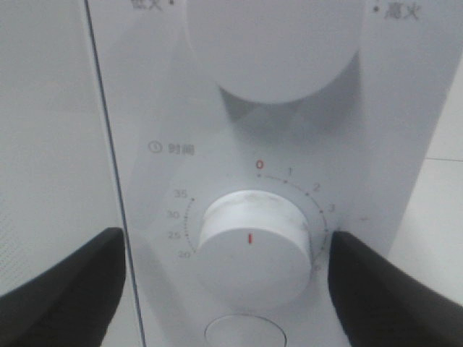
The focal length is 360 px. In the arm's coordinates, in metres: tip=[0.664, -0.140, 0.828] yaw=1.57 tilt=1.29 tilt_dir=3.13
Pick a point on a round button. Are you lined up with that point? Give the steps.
Round button: at (246, 334)
Spot straight below the gripper: (232, 255)
Gap right in the image ≈ 0.009 m
Gap up in the image ≈ 0.001 m
Image right, in the arm's axes = (cos(yaw), sin(yaw)) = (cos(1.57), sin(1.57)) = (0.001, 1.000)
Image up, in the arm's axes = (-sin(yaw), cos(yaw)) = (-1.000, 0.001)
Move = gap right × image right + gap up × image up = 0.009 × (0.001, 1.000) + 0.001 × (-1.000, 0.001) = (-0.001, 0.009) m
New position = tip + move = (0.664, -0.140) + (-0.001, 0.009) = (0.663, -0.131) m
Distance to move = √((-0.001)² + 0.009²) = 0.009 m
Lined up (within 0.02 m)? 0.009 < 0.02, so yes
